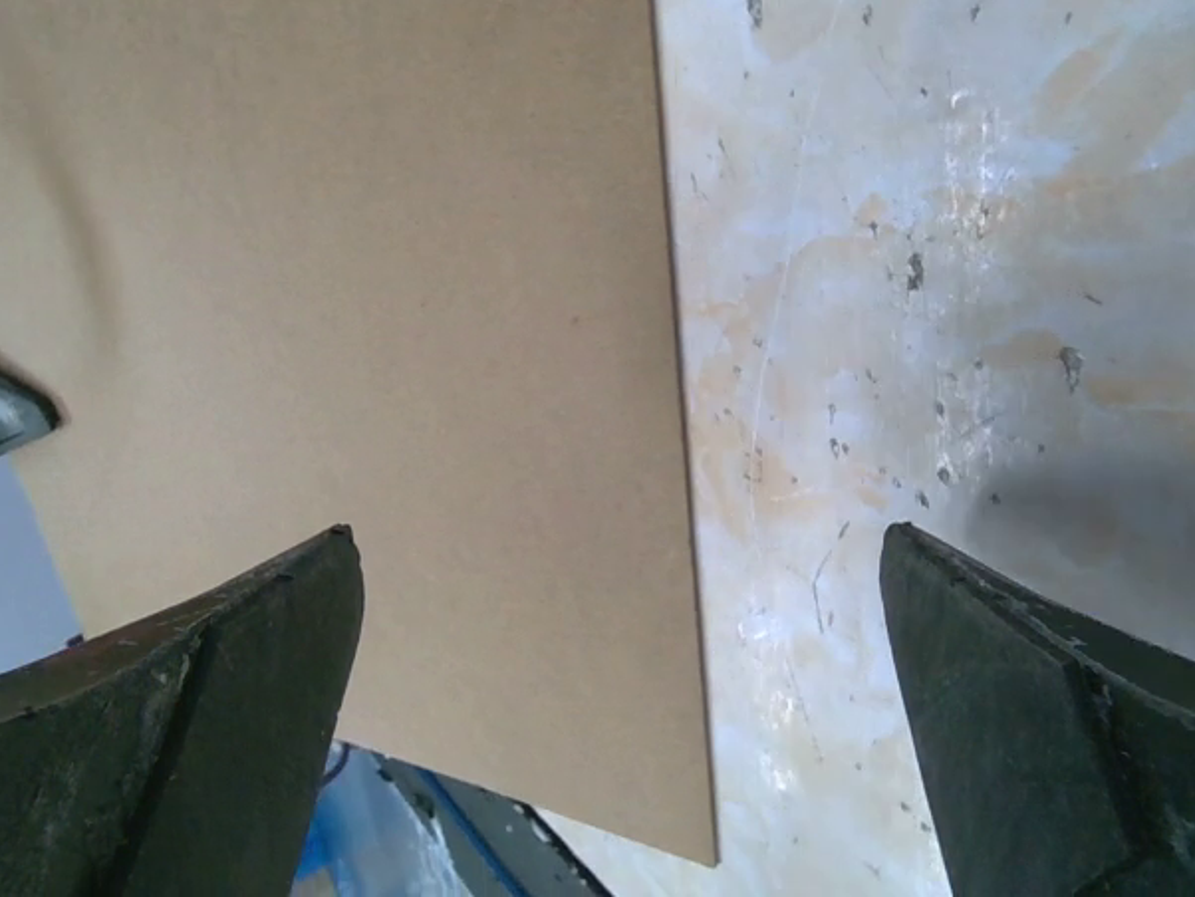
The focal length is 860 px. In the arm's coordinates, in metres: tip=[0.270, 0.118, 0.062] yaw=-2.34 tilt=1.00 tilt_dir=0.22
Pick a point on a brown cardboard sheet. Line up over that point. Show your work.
Brown cardboard sheet: pixel (276, 163)
Going straight down, the gripper lands at: (812, 471)
Error right in the image ≈ -0.191 m
Error up in the image ≈ 0.049 m
Image right, in the arm's axes = (cos(yaw), sin(yaw)) = (cos(-2.34), sin(-2.34)) = (-0.696, -0.718)
Image up, in the arm's axes = (-sin(yaw), cos(yaw)) = (0.718, -0.696)
Move = error right * image right + error up * image up = -0.191 * (-0.696, -0.718) + 0.049 * (0.718, -0.696) = (0.168, 0.103) m
New position = tip + move = (0.270, 0.118) + (0.168, 0.103) = (0.438, 0.221) m
Length of the move = sqrt(0.168^2 + 0.103^2) = 0.197 m
Lined up before the move (within 0.02 m)? 0.197 >= 0.02, so no
